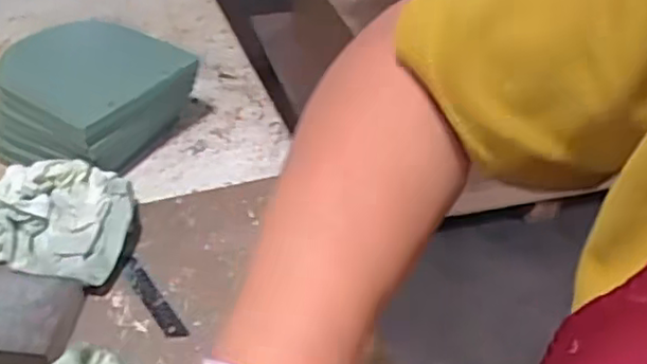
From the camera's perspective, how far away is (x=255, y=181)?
2.110ft

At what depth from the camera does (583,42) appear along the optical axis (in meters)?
0.239

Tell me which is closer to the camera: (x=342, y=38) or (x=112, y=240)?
(x=112, y=240)

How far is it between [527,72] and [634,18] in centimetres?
4.2

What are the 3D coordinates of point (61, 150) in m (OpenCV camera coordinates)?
(-0.243, -0.029, 0.638)

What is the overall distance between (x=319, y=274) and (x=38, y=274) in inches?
13.39

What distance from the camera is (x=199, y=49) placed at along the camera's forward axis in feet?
2.933

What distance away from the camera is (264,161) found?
0.687 meters

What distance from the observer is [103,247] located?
52.7 cm

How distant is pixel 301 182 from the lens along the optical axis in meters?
0.291

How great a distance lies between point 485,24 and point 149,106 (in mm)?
448

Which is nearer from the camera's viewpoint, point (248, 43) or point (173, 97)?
point (173, 97)

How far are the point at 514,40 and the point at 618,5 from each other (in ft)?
0.129

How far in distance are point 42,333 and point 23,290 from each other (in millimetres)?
43

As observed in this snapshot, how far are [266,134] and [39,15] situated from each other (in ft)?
1.820

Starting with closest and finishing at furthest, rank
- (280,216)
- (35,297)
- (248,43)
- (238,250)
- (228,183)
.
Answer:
(280,216)
(35,297)
(238,250)
(228,183)
(248,43)

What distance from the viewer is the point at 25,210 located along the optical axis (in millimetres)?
541

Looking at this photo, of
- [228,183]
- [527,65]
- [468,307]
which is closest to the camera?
[527,65]

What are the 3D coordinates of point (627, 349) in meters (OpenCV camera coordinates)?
(0.094, 0.052, 0.224)

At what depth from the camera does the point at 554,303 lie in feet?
5.084

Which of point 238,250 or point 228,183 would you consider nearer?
point 238,250

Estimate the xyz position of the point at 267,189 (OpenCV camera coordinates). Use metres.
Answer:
(-0.051, 0.007, 0.629)

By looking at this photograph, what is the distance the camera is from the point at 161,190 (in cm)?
64.8
